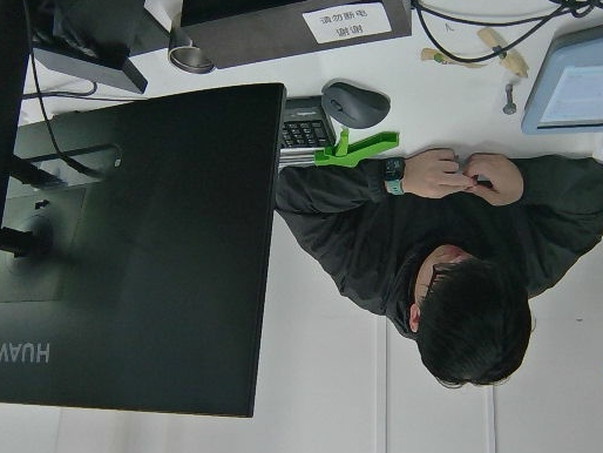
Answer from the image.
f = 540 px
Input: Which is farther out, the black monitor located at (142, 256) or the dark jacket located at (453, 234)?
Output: dark jacket
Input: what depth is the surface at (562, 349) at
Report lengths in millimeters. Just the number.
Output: 2088
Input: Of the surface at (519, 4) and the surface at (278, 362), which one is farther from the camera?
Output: surface at (278, 362)
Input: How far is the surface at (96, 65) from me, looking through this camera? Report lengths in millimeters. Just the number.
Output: 657
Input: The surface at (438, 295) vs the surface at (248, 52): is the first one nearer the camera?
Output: no
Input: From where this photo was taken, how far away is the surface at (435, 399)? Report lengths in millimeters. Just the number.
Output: 2117
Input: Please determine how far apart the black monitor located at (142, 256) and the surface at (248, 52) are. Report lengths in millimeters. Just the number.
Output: 255
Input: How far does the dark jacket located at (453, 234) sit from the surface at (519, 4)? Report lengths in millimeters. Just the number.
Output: 549
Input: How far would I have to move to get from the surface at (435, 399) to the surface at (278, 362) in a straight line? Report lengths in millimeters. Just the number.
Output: 659
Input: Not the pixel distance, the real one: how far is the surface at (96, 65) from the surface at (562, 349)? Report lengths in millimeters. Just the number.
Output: 2032
